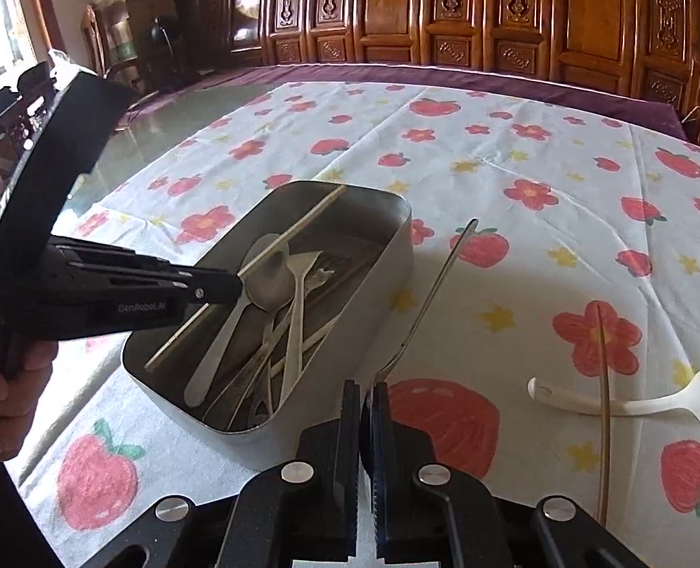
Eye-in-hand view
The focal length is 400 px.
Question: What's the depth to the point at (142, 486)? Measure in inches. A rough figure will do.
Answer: About 8in.

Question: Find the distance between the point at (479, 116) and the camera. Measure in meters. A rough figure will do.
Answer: About 0.53m.

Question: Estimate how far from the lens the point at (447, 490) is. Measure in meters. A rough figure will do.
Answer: About 0.07m.

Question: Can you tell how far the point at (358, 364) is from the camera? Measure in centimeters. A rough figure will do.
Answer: About 25cm.

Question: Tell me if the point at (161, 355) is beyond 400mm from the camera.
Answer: No.

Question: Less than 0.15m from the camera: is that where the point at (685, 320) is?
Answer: No.

